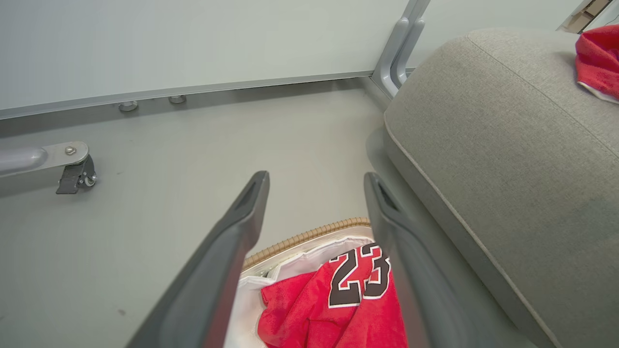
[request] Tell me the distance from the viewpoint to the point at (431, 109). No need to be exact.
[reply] 41cm
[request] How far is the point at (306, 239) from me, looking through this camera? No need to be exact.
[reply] 30cm
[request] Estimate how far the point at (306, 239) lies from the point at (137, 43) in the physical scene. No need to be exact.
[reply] 43cm
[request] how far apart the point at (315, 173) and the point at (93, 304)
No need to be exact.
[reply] 43cm
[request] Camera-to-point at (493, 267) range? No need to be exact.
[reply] 39cm
